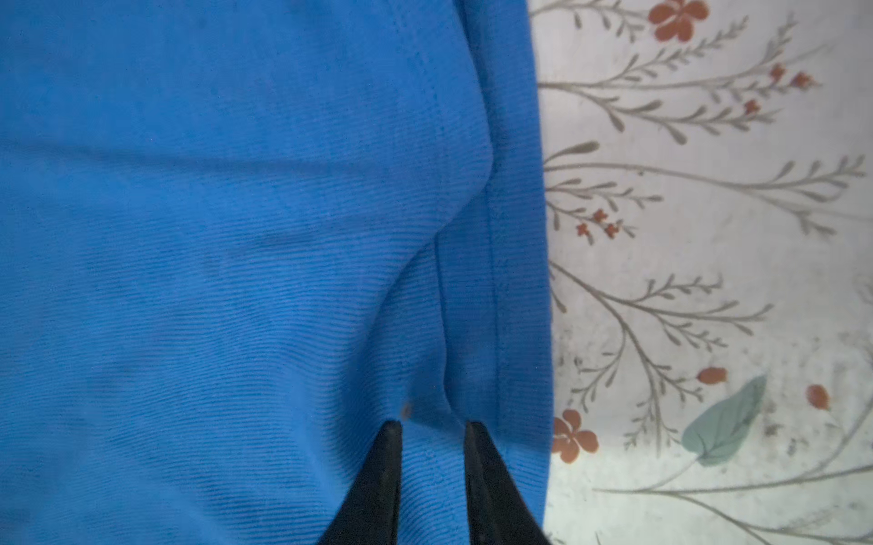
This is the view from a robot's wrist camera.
[request] Quick one: fingertip distance to the blue cloth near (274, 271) (m)? Roughly is fine. Reply in plain English.
[reply] I estimate 0.07 m.
